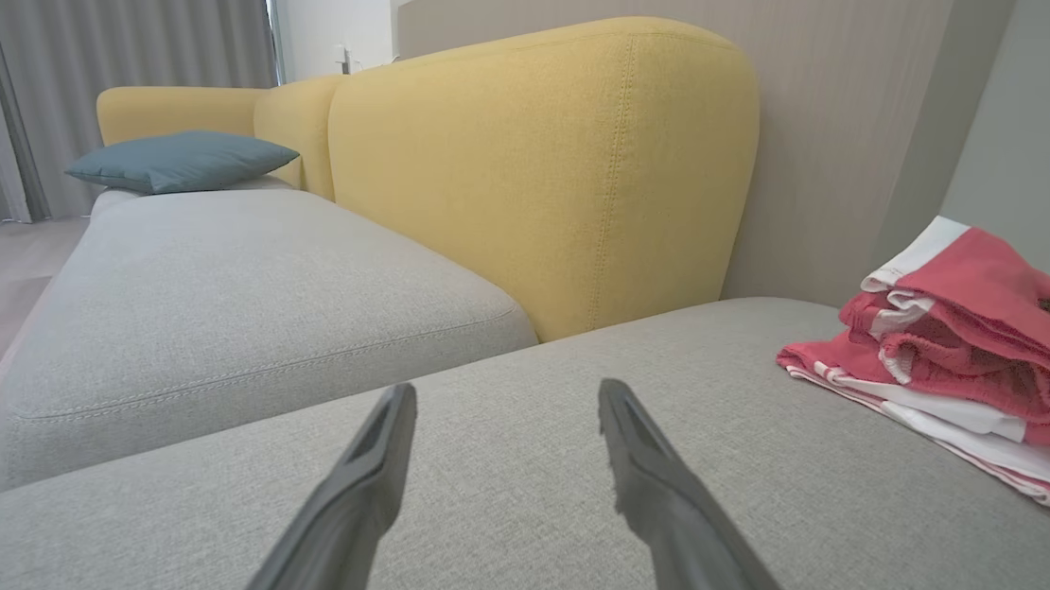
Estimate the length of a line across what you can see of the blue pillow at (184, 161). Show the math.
Real size ≈ 66.3 cm
Endpoints: (66, 170), (297, 153)
Size in pixels = √((297 − 66)² + (170 − 153)²) = 232 px
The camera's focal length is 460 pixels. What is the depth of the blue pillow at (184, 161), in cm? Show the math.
Distance from the camera = focal length × real size ÷ size in pixels = 460 × 66.3 ÷ 232 = 131.5 cm
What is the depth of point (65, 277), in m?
0.615
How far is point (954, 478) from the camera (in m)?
0.245
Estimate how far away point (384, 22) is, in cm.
156.5
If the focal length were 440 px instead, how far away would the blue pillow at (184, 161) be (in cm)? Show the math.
Distance from the camera = focal length × real size ÷ size in pixels = 440 × 66.3 ÷ 232 = 125.7 cm
